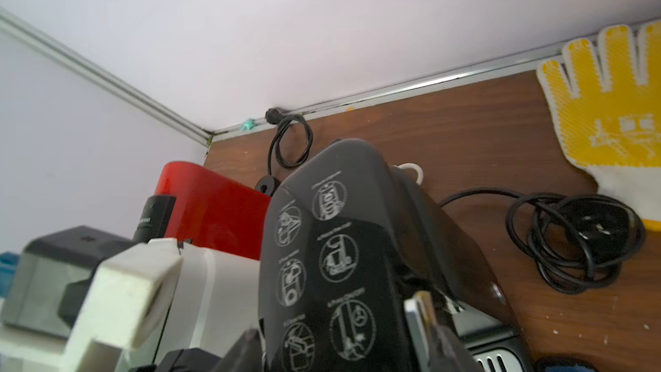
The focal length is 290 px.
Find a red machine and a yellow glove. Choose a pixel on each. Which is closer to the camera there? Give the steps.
Red machine: pixel (202, 208), depth ~ 42.2 cm
Yellow glove: pixel (646, 140), depth ~ 27.8 cm
Compare the depths: 27.8 < 42.2
Closer: yellow glove
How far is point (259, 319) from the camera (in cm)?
16.0
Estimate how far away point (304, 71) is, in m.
0.531
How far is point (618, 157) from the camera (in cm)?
28.6
